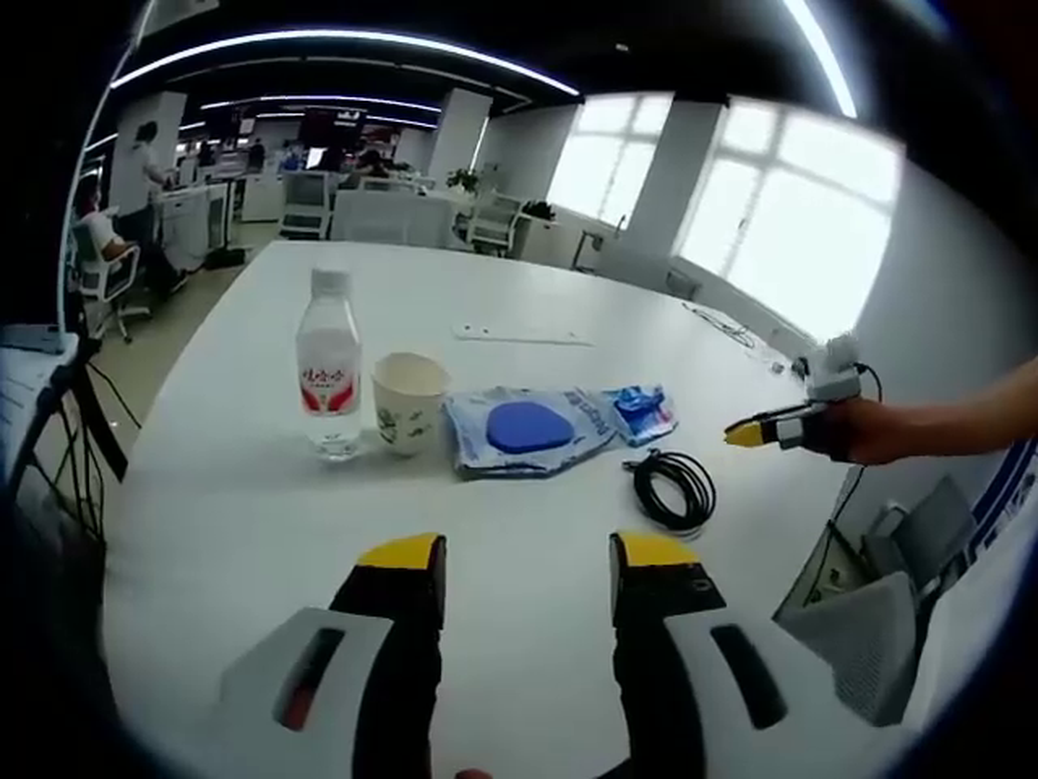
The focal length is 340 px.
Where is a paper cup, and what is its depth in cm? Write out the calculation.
Location: (409, 380)
Opposite edges: (411, 352), (411, 455)
Span in pixels = 455 - 352 = 103 px
Physical span ≈ 9.7 cm
Depth = focal length · physical span / span in pixels = 340 · 9.7 / 103 = 32.0 cm
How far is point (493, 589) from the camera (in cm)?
22.8
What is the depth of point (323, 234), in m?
2.093
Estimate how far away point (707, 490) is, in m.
0.393
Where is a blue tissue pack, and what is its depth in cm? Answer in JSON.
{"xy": [513, 430], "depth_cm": 37.3}
